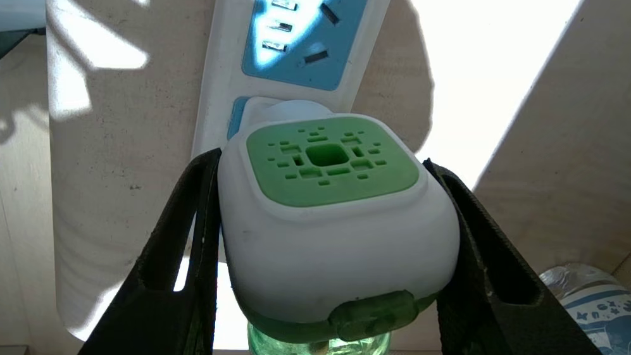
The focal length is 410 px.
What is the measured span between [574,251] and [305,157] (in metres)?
0.26

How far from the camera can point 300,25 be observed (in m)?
0.15

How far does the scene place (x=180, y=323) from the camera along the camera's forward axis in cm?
6.6

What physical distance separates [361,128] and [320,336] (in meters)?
0.05

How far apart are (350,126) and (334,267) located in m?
0.04

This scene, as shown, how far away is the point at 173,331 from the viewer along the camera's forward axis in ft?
0.21

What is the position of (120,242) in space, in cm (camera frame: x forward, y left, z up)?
(19.7, 9.7, -3.3)

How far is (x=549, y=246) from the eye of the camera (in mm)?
275

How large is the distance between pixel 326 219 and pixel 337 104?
10.0 cm

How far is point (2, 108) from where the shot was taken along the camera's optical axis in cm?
87.6

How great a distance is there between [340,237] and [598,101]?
0.20 metres

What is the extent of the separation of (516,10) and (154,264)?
0.569ft

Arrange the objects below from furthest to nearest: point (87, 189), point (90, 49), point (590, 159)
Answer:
point (590, 159)
point (87, 189)
point (90, 49)

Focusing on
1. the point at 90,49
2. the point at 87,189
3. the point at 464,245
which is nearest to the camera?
the point at 464,245

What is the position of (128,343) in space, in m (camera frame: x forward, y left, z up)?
(0.062, 0.030, -0.027)

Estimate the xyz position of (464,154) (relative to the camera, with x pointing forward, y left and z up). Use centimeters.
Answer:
(21.5, -7.6, 1.2)

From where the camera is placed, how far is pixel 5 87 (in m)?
0.85

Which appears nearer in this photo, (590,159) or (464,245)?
(464,245)

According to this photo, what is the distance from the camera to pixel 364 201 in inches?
3.35

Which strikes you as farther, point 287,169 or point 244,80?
point 244,80

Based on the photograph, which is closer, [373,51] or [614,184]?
[373,51]

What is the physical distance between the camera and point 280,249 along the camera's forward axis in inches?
3.09

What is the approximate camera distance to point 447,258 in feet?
0.28
